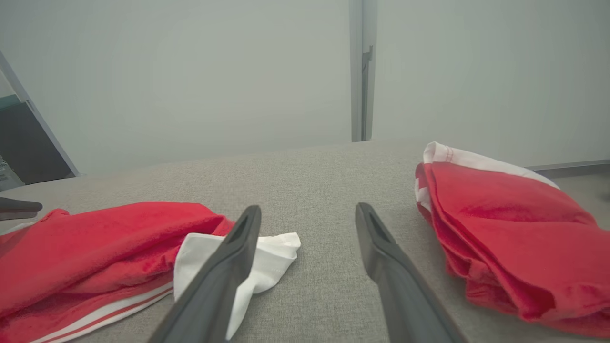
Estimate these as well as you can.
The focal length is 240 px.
Prompt: Which is the more faraway one, pixel (288, 18) or pixel (428, 95)?
Response: pixel (428, 95)

Prompt: distance from camera to pixel (235, 43) (metres)? A rough figure will do. Just the number.
Response: 0.60

Prompt: Pixel (555, 213) nearer to the lens than pixel (193, 84)?
Response: Yes

Prompt: Depth of pixel (334, 237) minus depth of pixel (374, 296) (metres)? A rough figure will do. Just the number.
Response: 0.05

